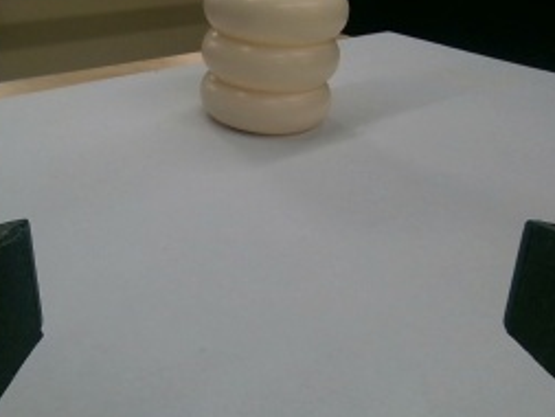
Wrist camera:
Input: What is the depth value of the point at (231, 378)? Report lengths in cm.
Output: 17.4 cm
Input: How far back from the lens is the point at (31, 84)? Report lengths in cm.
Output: 45.3 cm
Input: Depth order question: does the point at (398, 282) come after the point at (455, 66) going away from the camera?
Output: no
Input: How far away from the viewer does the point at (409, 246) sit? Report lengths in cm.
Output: 26.1 cm
